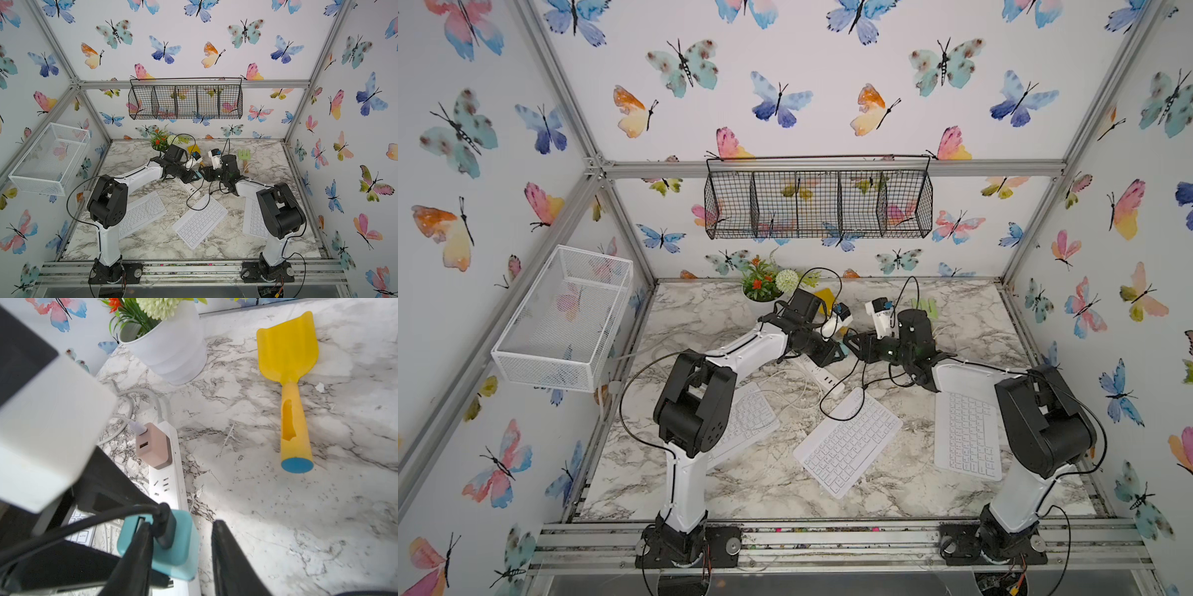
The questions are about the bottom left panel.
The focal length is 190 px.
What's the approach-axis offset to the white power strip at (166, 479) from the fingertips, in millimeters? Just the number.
124
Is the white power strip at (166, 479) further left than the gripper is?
yes
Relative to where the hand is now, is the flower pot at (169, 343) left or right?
left
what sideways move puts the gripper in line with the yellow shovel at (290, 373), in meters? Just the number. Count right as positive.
0.14
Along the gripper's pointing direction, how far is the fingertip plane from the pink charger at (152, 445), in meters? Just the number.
0.13
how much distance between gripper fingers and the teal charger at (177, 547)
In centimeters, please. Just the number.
1
